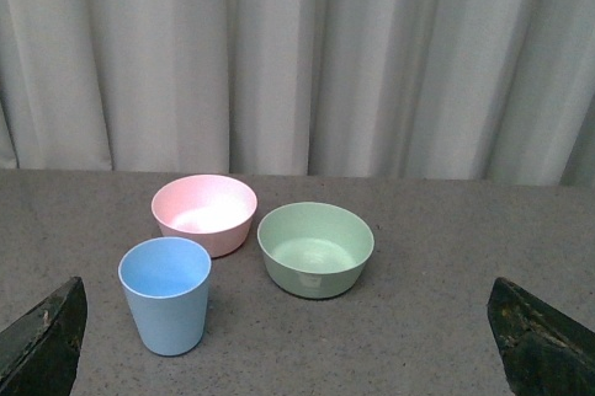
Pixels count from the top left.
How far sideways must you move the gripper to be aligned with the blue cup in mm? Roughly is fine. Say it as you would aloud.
left by seventy-six millimetres
